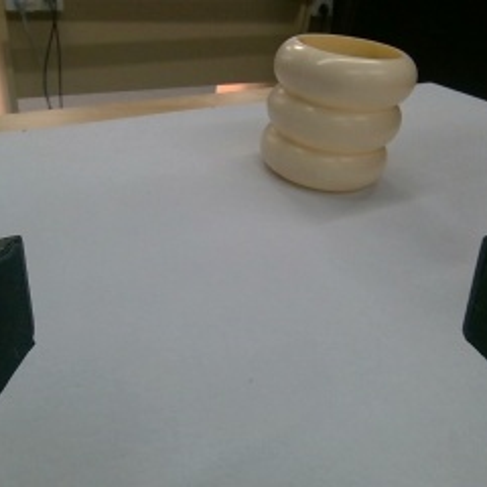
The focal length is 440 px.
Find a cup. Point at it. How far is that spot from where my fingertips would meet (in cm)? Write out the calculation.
Where the fingertips would meet: pixel (240, 251), depth ≈ 11.2 cm
Cup: pixel (339, 112), depth ≈ 31.1 cm
Forward = object depth - fingertip depth = 31.1 - 11.2 = 19.9 cm
Right of the fingertips ≈ 8.8 cm
Down from the fingertips ≈ -9.5 cm
Total distance = sqrt(forward^2 + right^2 + down^2) = sqrt(19.9^2 + 8.8^2 + (-9.5)^2) = 23.7 cm
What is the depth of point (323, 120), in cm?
31.3
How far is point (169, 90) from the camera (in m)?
1.665
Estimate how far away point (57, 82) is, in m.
1.482
